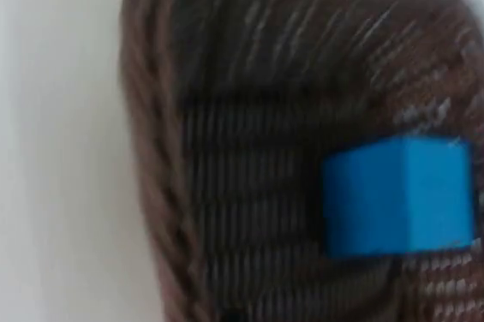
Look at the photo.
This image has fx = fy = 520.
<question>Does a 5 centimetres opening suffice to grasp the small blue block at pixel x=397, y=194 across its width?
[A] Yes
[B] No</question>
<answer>B</answer>
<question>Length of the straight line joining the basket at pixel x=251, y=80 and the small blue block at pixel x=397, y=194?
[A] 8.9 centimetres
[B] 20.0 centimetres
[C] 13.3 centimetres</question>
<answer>A</answer>
